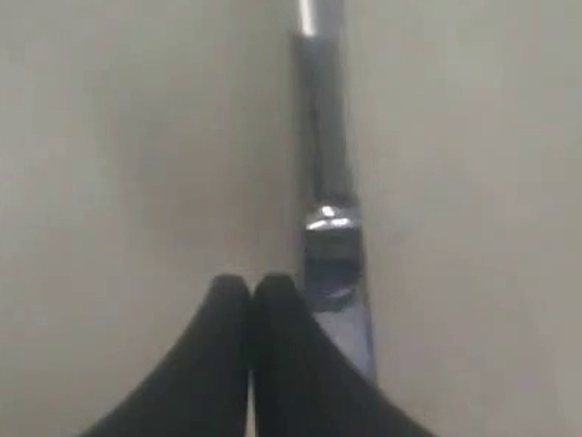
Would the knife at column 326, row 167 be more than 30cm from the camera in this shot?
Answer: No.
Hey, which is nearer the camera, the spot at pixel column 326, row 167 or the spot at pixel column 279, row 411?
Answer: Going with the spot at pixel column 279, row 411.
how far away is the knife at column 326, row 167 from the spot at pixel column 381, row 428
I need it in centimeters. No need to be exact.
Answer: About 7cm, straight-line.
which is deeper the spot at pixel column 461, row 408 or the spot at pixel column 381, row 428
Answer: It's the spot at pixel column 461, row 408.
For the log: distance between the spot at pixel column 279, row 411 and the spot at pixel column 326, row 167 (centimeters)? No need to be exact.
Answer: The distance is about 7cm.
